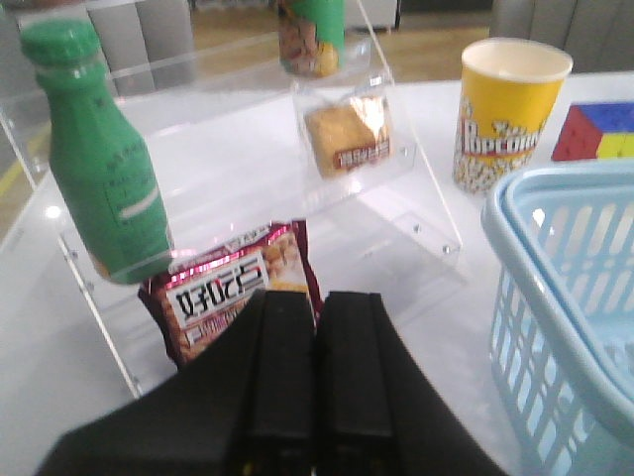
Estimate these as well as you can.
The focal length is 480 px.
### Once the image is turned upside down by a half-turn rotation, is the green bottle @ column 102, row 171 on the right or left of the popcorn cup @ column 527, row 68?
right

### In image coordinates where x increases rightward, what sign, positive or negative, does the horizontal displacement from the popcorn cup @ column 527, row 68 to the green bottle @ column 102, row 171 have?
negative

